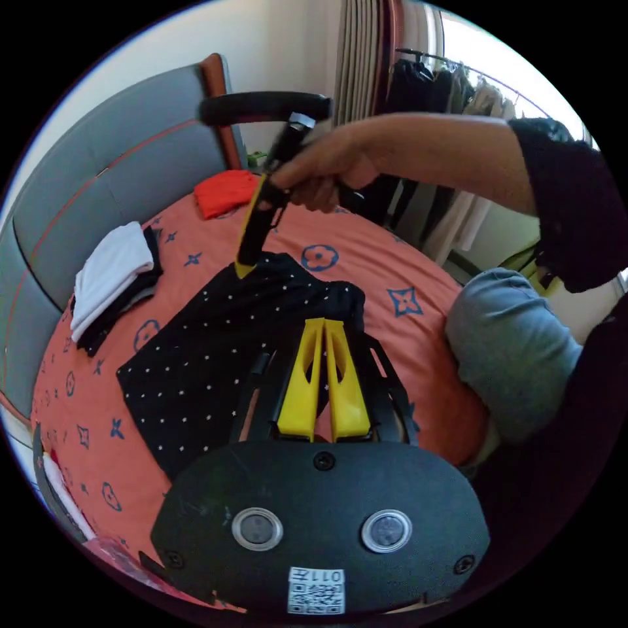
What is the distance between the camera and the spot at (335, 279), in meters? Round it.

~0.29 m

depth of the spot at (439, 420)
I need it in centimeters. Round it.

~18 cm

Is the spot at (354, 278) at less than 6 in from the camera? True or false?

false

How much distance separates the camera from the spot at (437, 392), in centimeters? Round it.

~20 cm

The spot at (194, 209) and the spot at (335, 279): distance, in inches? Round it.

~19 in

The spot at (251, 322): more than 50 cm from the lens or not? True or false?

false

